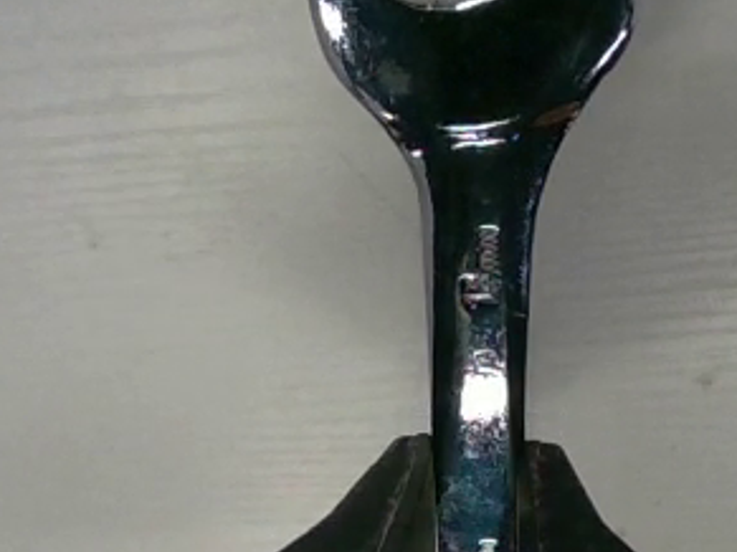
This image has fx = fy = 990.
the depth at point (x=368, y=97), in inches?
approx. 4.4 in
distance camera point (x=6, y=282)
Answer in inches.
approx. 6.1 in
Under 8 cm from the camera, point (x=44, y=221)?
no
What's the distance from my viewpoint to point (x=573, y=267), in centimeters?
approx. 14.1 cm
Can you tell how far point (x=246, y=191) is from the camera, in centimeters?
approx. 14.0 cm
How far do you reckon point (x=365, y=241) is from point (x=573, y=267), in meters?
approx. 0.030 m
